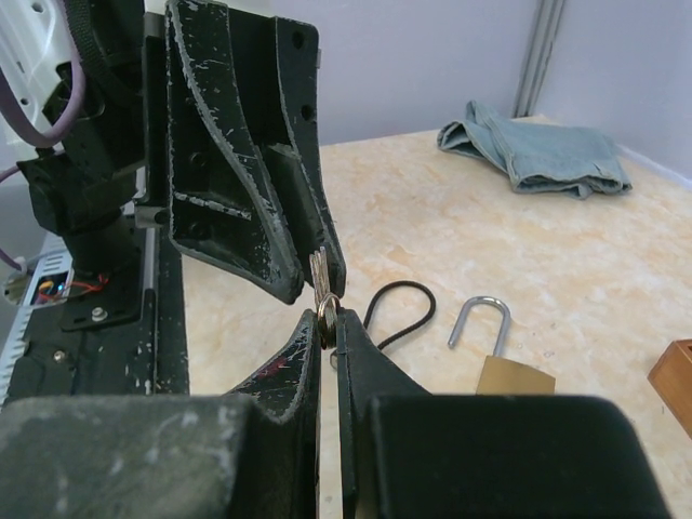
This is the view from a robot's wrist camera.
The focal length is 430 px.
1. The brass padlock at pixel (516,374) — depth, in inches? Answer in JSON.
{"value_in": 13.5}
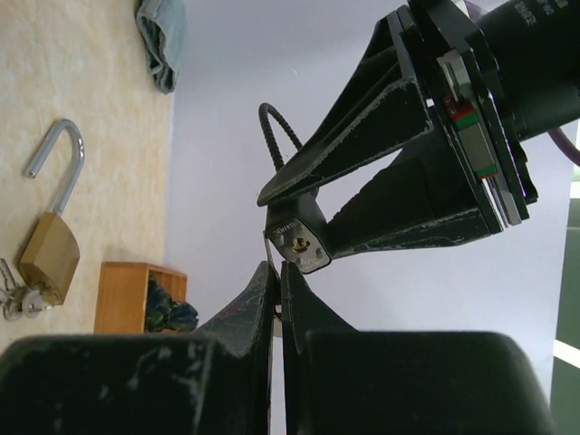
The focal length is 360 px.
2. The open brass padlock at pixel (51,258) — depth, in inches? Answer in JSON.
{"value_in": 9.6}
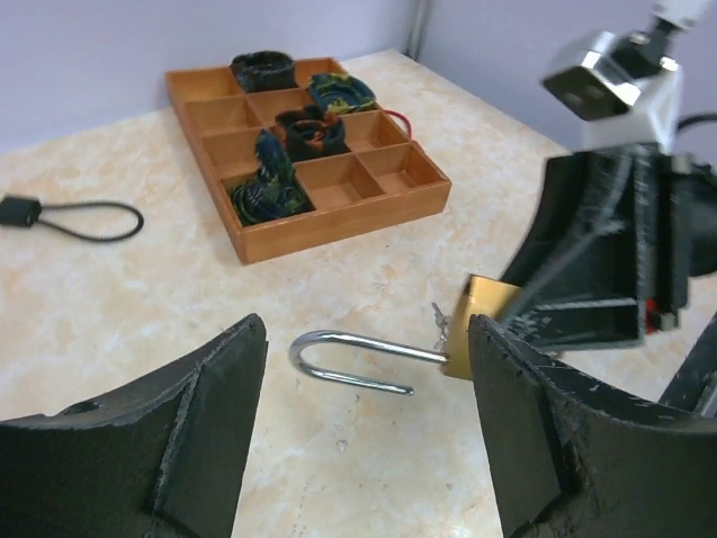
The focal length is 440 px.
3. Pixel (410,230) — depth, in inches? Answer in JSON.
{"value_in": 20.9}
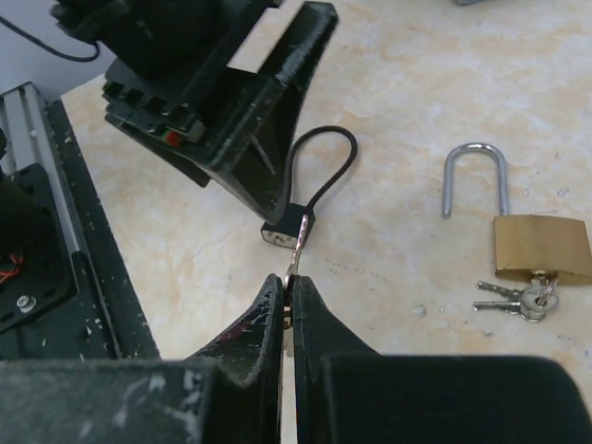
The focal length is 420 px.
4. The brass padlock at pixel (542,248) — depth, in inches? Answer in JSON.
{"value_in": 10.3}
